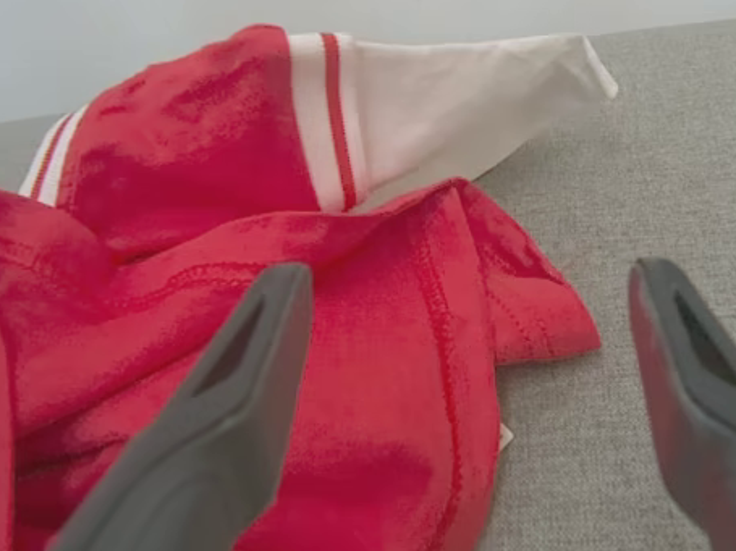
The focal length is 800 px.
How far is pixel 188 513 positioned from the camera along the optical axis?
0.078 m

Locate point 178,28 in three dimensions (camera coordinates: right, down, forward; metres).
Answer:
(-0.142, -0.193, 0.646)

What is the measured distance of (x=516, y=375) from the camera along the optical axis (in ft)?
0.685

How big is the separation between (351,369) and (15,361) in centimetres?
7.9

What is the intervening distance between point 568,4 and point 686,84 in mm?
269

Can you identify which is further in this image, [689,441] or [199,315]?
[199,315]

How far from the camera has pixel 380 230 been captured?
0.206 meters

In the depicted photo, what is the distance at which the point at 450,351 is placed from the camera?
0.611 ft

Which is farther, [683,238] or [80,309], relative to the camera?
[683,238]

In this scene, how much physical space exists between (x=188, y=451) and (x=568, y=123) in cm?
26.4

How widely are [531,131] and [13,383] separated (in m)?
0.170

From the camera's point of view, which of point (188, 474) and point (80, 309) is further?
point (80, 309)

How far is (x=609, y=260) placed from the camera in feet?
0.774

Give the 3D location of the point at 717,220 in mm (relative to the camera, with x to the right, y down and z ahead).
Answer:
(111, -17, 236)

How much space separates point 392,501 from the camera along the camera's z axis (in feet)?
0.555

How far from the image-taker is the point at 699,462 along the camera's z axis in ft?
0.259

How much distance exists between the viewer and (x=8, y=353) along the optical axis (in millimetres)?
198

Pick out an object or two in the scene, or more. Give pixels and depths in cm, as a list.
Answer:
- red hem [368,430]: 17.3 cm
